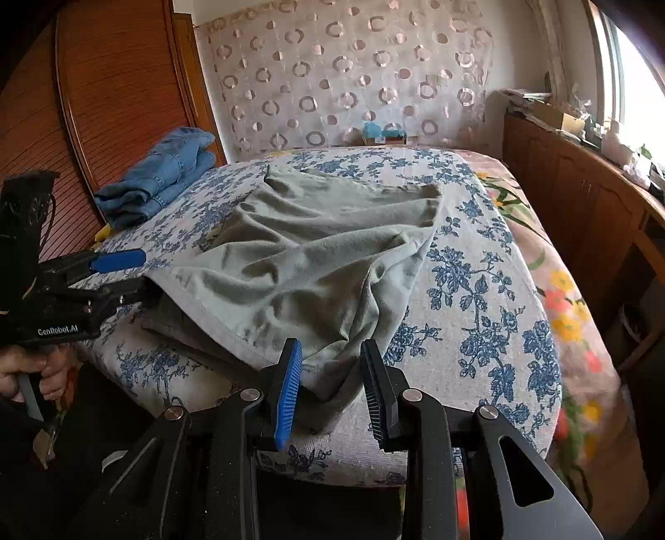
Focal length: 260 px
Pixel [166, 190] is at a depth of 45.8 cm.
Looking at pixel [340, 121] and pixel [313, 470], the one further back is pixel [340, 121].
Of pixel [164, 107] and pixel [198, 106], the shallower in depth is pixel [164, 107].
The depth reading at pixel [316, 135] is 198.4 cm.
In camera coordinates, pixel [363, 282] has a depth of 18.0 cm.
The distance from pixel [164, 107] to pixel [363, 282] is 141.1 cm.
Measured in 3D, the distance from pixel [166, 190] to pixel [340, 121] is 187.9 cm.
